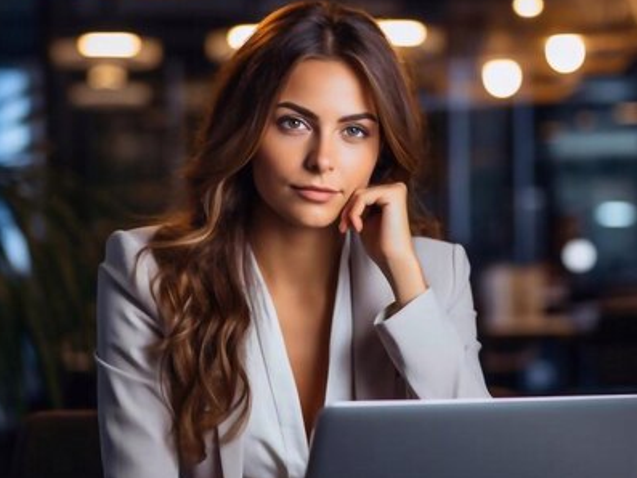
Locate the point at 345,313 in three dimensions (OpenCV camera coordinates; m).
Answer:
(0.05, 0.13, 2.43)

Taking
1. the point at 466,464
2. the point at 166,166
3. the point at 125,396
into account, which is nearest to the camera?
the point at 466,464

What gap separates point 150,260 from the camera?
237 cm

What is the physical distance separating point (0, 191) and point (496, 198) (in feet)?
21.4

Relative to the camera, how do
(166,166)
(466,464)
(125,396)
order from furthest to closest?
(166,166) → (125,396) → (466,464)

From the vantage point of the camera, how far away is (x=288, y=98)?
232 centimetres

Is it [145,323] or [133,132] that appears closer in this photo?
[145,323]

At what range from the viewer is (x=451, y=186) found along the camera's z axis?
10517 millimetres

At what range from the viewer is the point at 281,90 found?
2320mm

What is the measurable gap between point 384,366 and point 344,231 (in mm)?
252

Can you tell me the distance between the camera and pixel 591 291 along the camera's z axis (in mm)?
10435

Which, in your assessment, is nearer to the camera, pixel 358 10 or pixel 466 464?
pixel 466 464

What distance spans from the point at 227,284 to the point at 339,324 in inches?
7.9

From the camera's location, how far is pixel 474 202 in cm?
1055

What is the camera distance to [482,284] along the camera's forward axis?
31.6 ft

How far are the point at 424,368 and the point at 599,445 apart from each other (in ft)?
2.30

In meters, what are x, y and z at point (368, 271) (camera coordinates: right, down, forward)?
(0.09, 0.06, 2.48)

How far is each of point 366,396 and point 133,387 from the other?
39cm

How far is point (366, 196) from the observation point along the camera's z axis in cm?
236

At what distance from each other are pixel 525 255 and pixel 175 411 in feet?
27.7

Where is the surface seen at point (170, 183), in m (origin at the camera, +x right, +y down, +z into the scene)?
(-0.78, -0.29, 7.57)

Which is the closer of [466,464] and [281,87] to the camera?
[466,464]

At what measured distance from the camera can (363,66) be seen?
7.68 feet
